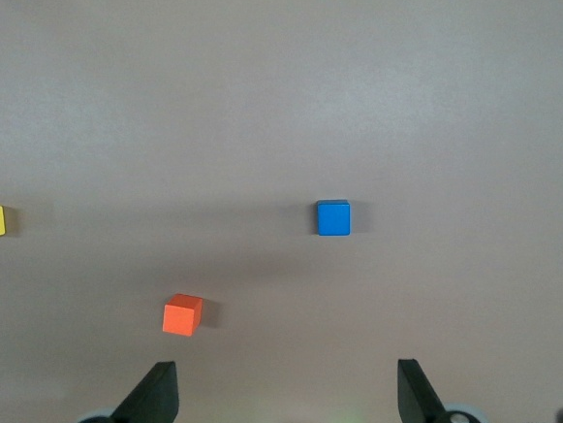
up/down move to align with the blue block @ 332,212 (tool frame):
37 mm up
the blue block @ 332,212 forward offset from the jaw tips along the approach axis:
421 mm
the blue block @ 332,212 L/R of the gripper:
right
